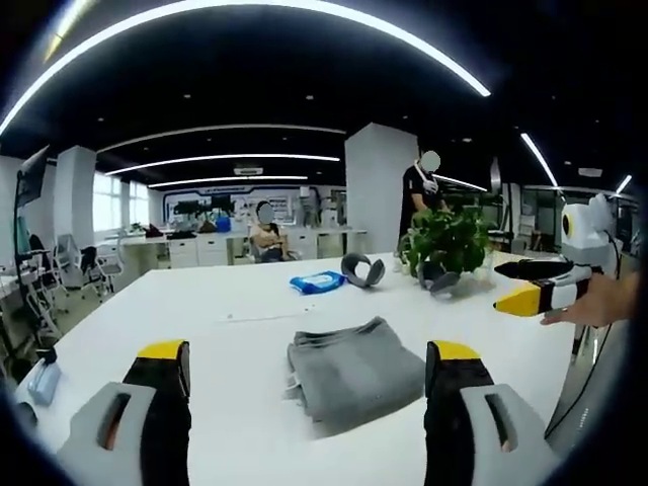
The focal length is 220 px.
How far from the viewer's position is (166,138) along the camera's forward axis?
3.292 metres

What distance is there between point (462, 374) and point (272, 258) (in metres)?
2.190

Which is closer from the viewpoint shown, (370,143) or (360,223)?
(370,143)

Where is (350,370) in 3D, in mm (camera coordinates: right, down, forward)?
(51, 179, 272)

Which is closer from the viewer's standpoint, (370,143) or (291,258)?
(291,258)

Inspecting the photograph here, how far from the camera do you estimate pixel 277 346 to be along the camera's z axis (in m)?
0.383

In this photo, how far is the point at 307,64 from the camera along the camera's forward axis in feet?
6.223

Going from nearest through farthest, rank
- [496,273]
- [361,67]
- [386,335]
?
[386,335], [496,273], [361,67]

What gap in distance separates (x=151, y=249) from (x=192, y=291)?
3353 mm

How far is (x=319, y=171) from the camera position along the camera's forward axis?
5635 mm

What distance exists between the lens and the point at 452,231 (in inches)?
24.15

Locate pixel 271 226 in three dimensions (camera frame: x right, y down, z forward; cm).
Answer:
(-51.4, -23.2, 247.3)

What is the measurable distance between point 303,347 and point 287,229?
2.742 metres

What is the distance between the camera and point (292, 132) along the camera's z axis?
4.131 meters

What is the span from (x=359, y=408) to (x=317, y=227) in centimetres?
341.4

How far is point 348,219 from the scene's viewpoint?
4.213m

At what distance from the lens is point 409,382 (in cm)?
23.9
